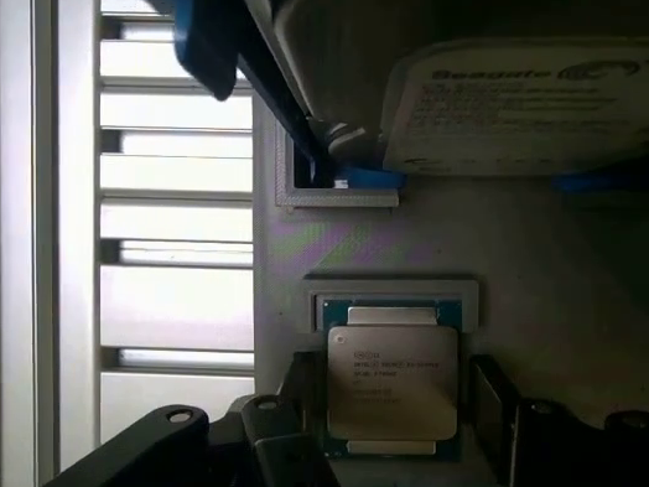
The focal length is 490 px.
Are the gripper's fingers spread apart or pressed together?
The fingers are spread apart.
Which sits further from the lens, the surface at (78, 200) or the cpu seen at (393, 386)?
The surface at (78, 200).
Which sits closer to the camera, the surface at (309, 441) or the surface at (582, 252), in this frame?
The surface at (309, 441).
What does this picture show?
A view down past black gripper fingers shows a computer processor on a grey surface, with a Seagate-labelled drive above it and bright white slats to the left.
Give me the direct distance from the surface at (309, 441) to the cpu seen at (393, 386).
About 7.4 cm.
